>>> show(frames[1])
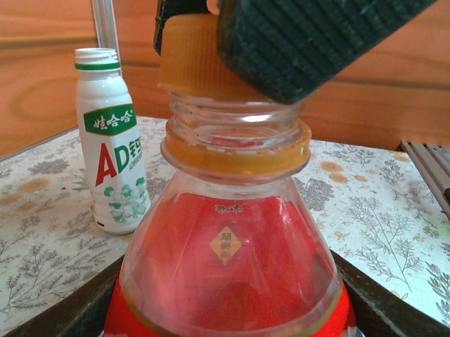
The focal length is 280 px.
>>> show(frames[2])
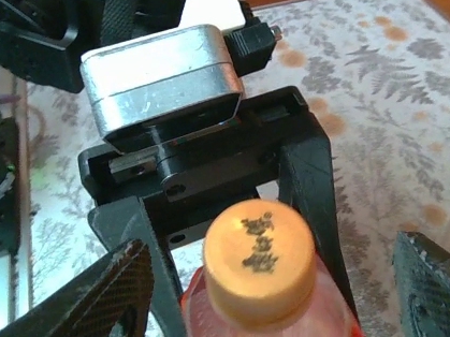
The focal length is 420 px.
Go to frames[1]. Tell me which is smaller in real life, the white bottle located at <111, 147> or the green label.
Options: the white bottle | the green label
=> the green label
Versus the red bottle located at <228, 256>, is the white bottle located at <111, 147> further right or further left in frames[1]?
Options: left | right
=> left
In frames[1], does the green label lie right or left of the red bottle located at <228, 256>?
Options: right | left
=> left
